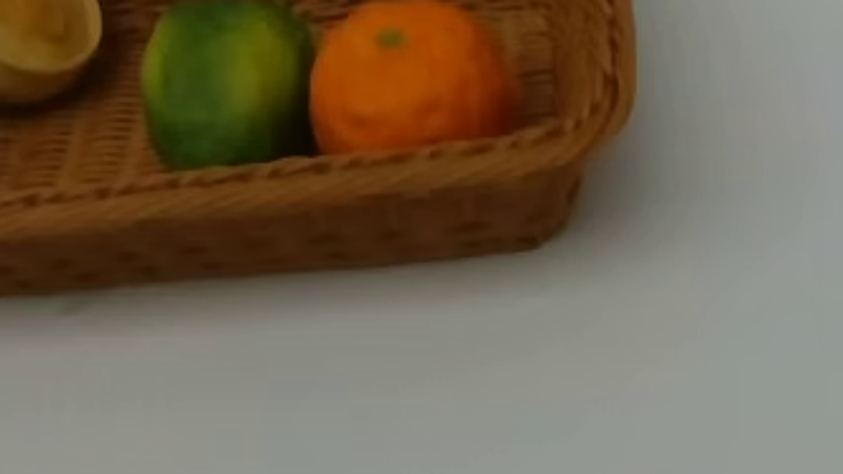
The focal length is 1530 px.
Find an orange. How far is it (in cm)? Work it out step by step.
Pixel: (413, 75)
Edges: (311, 89), (513, 60)
Span in the image = sqrt((513 - 311)^2 + (89 - 60)^2) = 204 px
Physical span ≈ 7.3 cm
Distance = focal length * physical span / span in the image = 1530 * 7.3 / 204 = 54.8 cm
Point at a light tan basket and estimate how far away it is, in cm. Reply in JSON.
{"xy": [207, 238], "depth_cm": 53.5}
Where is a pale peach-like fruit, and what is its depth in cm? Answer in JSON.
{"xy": [8, 11], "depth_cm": 60.5}
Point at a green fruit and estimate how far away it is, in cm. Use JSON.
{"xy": [227, 80], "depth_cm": 53.9}
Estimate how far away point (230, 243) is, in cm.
54.0
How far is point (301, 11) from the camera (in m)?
0.66
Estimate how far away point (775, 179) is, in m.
0.56
